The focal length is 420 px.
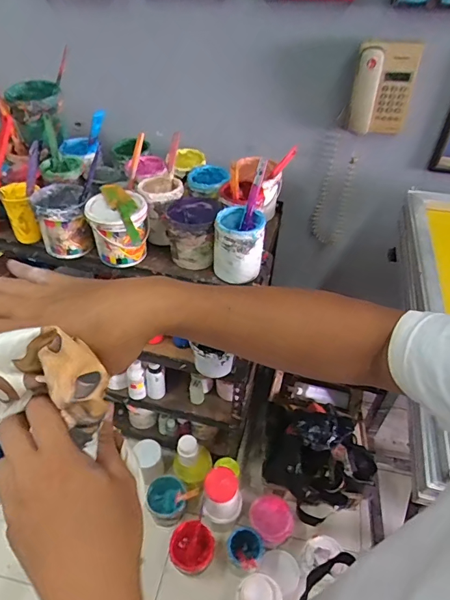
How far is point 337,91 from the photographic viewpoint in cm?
90.3

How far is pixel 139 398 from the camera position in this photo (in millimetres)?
1287

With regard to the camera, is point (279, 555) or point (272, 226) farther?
point (279, 555)

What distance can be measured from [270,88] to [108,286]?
870 millimetres

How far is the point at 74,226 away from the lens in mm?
896

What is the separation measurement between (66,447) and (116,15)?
3.671 feet

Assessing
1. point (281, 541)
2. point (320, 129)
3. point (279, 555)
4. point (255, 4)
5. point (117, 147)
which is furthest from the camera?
point (279, 555)

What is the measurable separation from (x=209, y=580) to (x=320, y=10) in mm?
1425

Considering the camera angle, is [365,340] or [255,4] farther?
[255,4]

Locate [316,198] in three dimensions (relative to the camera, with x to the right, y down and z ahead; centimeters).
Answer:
(24.3, -27.1, 110.5)

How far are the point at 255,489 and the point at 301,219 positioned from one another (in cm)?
87.6

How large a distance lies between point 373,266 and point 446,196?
0.960ft

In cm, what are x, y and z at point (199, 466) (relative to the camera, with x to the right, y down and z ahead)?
(-8.0, 53.4, 133.1)

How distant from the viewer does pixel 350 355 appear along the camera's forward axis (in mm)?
375

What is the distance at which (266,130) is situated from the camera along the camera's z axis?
1.155 meters

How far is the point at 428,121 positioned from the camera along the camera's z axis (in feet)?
2.885

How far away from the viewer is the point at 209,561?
4.039 ft

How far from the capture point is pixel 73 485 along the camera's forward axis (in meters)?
0.253

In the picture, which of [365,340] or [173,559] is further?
[173,559]

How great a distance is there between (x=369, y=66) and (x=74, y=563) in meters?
0.912

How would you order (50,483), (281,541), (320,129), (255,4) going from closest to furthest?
(50,483) < (255,4) < (320,129) < (281,541)

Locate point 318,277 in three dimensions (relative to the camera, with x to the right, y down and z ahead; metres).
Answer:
(0.278, -0.067, 1.236)

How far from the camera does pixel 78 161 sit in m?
1.024
